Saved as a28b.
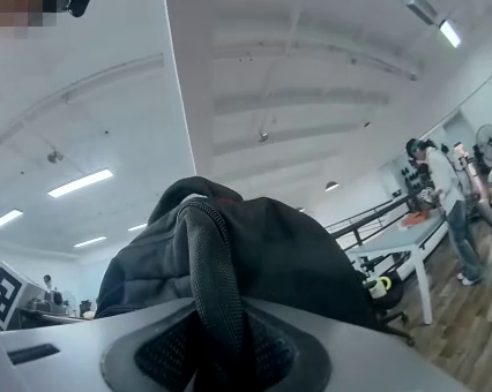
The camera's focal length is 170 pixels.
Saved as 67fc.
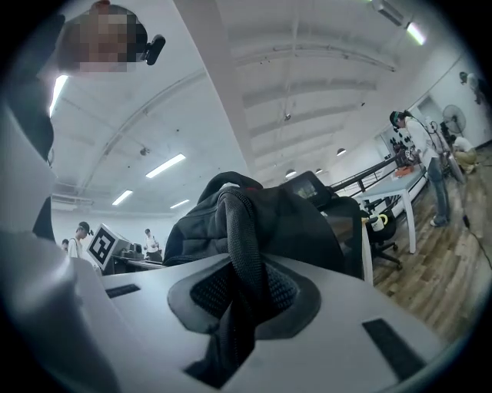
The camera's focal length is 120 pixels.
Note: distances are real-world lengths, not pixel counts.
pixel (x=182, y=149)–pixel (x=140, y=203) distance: 4.21 meters
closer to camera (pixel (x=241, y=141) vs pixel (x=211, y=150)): pixel (x=241, y=141)
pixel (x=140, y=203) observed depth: 4.77 meters
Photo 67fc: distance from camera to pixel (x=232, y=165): 5.43 meters
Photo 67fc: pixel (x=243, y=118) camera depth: 1.23 meters
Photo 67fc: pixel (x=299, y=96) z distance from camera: 2.53 meters
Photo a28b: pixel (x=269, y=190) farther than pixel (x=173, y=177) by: 2.98 meters
